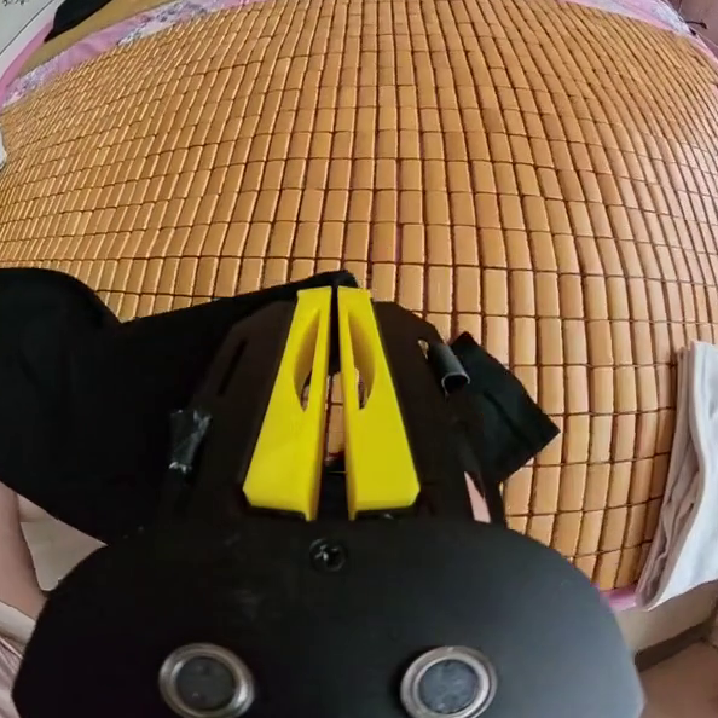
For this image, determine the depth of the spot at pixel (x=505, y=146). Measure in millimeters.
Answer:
The spot at pixel (x=505, y=146) sits about 299 millimeters away.
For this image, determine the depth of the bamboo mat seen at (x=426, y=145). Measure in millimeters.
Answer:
The bamboo mat seen at (x=426, y=145) sits about 311 millimeters away.
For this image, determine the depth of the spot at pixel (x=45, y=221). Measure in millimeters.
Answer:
The spot at pixel (x=45, y=221) sits about 368 millimeters away.
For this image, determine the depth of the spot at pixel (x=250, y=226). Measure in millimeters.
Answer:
The spot at pixel (x=250, y=226) sits about 322 millimeters away.
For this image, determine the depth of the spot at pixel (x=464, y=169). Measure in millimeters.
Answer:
The spot at pixel (x=464, y=169) sits about 302 millimeters away.
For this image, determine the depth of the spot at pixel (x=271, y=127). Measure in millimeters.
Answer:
The spot at pixel (x=271, y=127) sits about 335 millimeters away.
